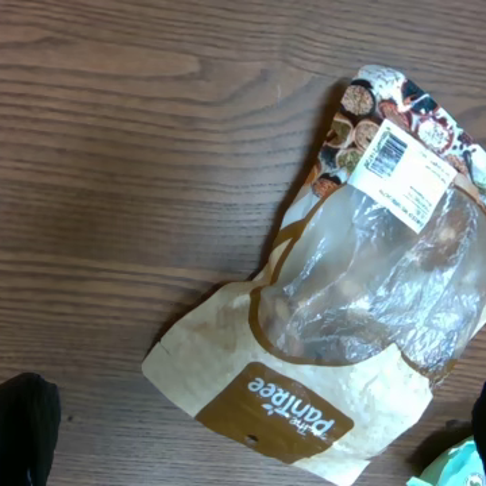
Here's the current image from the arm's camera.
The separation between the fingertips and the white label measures 0.157 meters.
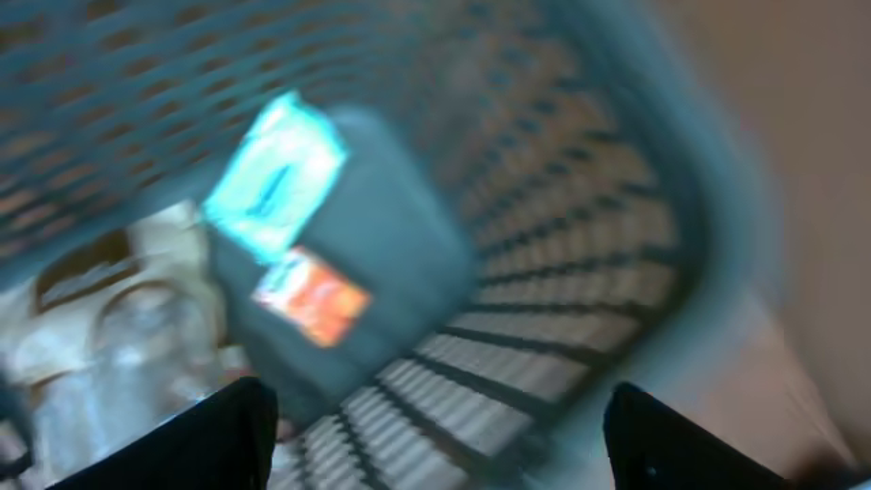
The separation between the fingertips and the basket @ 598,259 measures 0.200 meters.
